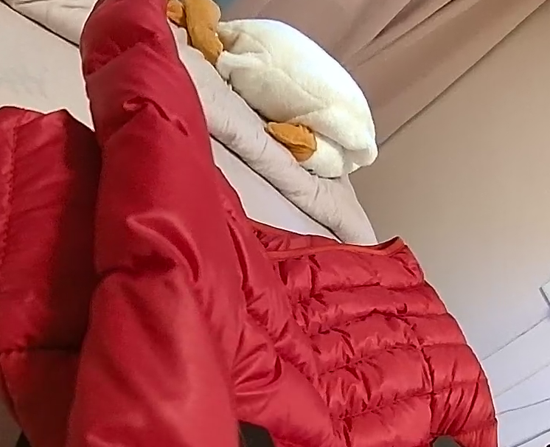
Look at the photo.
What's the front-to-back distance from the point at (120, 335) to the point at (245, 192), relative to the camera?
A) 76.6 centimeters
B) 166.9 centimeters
A) 76.6 centimeters

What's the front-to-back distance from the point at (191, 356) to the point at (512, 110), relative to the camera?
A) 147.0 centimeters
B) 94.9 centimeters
A) 147.0 centimeters

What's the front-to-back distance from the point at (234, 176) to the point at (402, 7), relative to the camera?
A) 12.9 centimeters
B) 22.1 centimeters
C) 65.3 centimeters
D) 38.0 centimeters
C) 65.3 centimeters

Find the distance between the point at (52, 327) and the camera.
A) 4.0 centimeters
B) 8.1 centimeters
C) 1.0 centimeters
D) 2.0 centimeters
B) 8.1 centimeters

